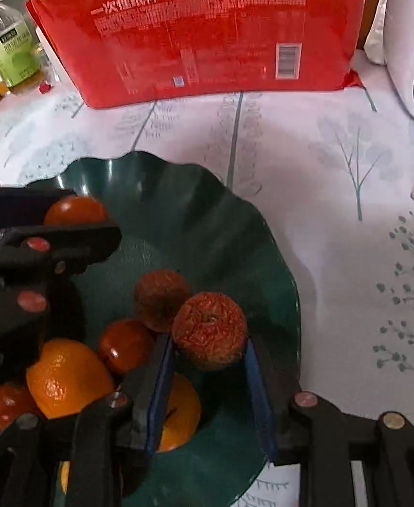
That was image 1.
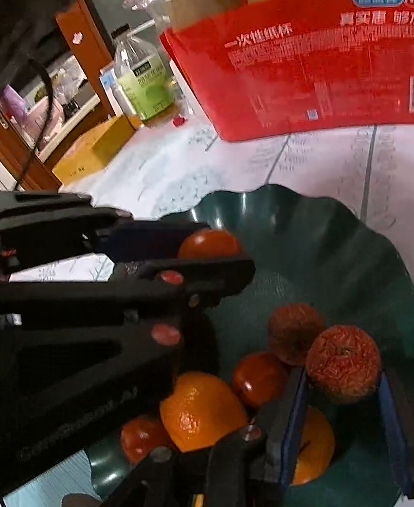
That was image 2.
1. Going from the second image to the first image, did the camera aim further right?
yes
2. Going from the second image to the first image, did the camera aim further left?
no
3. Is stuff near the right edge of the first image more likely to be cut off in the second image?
yes
